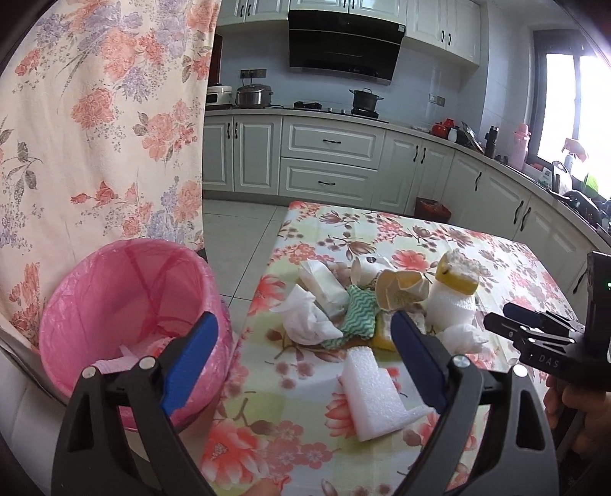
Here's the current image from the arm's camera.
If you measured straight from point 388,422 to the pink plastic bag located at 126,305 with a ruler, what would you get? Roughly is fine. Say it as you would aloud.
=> Thirty-nine centimetres
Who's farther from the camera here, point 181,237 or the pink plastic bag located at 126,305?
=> Point 181,237
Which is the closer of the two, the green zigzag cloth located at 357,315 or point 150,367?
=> Point 150,367
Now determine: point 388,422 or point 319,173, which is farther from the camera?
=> Point 319,173
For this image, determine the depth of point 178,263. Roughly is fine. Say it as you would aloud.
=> Twenty-seven centimetres
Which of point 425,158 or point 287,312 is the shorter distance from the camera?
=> Point 287,312
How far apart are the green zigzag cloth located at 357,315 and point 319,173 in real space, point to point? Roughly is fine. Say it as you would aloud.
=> One hundred sixty centimetres
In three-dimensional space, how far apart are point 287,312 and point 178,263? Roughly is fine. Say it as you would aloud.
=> Fifteen centimetres
